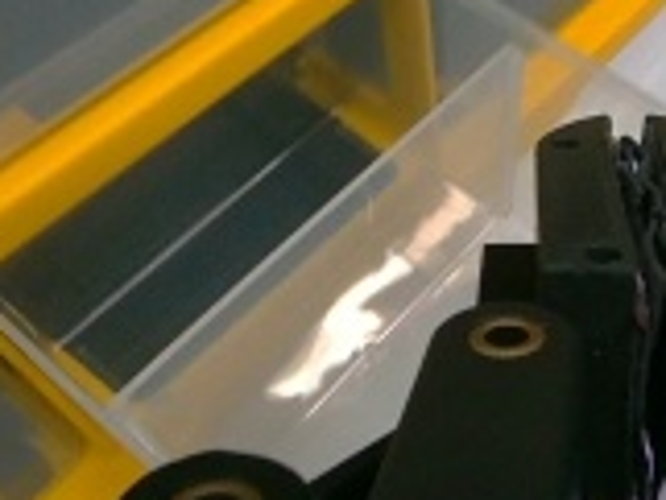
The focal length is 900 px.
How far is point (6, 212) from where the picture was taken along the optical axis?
17.3cm

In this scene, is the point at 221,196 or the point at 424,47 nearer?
the point at 424,47

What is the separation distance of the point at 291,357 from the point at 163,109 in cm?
7.3

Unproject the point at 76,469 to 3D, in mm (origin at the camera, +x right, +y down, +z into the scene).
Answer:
(-61, 53, 248)

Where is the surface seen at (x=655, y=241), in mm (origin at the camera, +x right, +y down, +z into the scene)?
(31, -1, 84)

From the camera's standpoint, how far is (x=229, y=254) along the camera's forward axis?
0.273 meters

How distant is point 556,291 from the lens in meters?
0.079

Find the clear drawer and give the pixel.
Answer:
(349, 270)

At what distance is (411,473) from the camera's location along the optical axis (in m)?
0.061

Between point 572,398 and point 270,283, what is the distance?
0.125 meters

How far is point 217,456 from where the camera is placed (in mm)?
70

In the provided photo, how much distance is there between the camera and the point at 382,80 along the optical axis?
266mm

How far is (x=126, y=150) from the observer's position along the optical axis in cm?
18.4

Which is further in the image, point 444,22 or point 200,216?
point 200,216

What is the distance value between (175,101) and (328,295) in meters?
0.060

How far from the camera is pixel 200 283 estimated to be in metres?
0.269

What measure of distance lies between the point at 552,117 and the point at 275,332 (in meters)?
0.083

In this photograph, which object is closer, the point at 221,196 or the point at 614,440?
the point at 614,440
